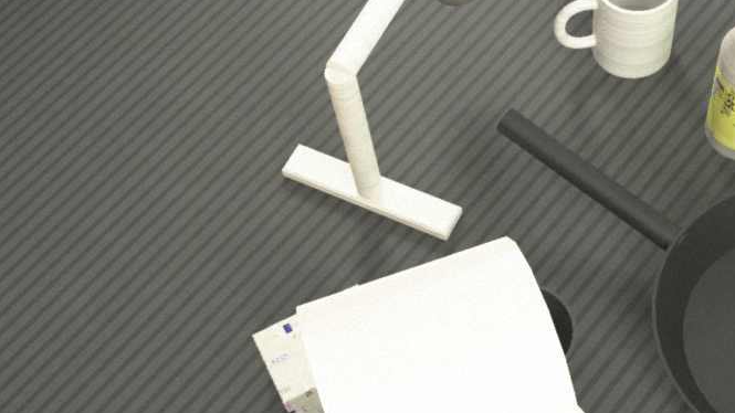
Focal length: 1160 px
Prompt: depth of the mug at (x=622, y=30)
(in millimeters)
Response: 974 millimeters

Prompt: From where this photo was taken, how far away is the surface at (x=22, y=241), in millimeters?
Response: 1026 millimeters

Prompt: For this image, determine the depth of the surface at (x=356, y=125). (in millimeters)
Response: 894 millimeters

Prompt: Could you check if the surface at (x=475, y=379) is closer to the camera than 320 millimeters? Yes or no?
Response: no

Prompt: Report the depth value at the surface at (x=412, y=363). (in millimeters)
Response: 423 millimeters

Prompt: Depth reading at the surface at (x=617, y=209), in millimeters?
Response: 906 millimeters

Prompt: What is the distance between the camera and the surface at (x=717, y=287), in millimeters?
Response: 909 millimeters

